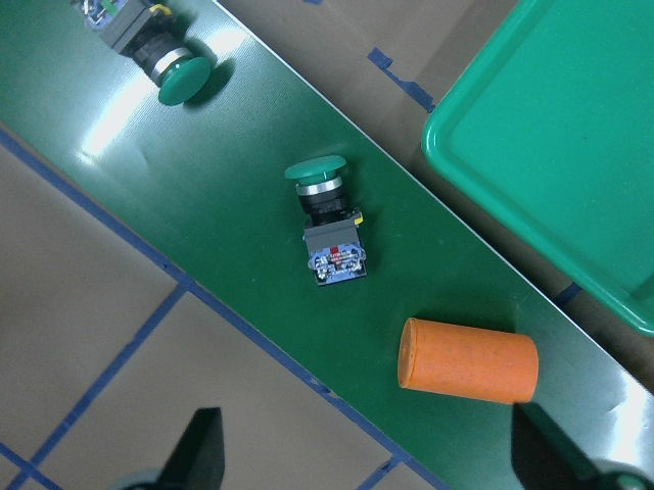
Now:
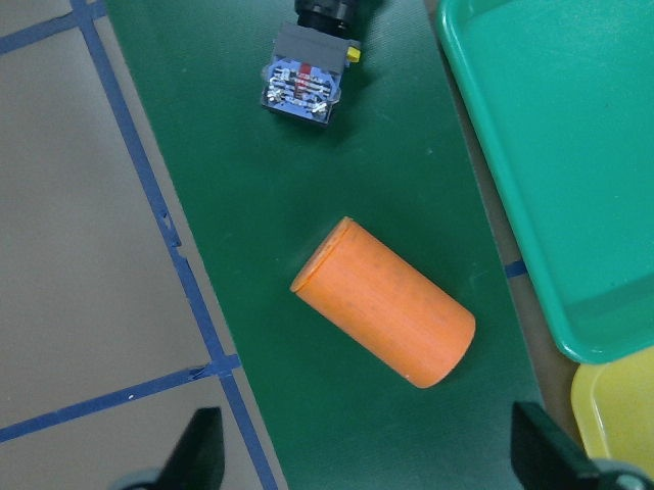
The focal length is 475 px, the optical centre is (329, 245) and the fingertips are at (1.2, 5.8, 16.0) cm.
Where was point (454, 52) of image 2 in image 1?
[442, 168]
